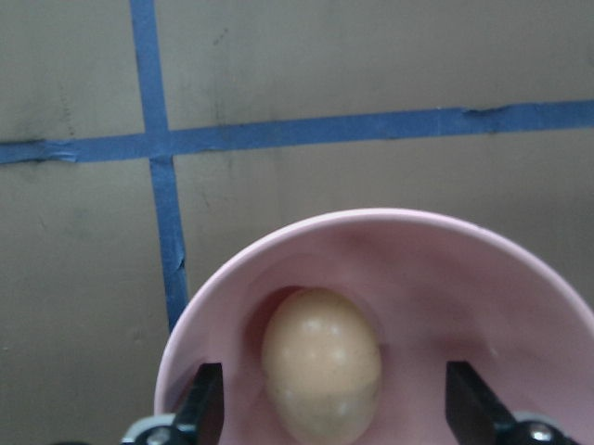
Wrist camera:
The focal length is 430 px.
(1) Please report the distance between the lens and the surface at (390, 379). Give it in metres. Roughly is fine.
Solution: Approx. 0.17 m.
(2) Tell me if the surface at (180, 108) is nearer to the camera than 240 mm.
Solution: Yes.
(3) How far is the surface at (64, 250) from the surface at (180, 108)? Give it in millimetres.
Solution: Approx. 82 mm.
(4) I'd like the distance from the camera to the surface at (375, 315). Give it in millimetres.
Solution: Approx. 167 mm.
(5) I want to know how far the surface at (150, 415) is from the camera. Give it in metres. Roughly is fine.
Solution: Approx. 0.19 m.
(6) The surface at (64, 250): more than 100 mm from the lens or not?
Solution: Yes.
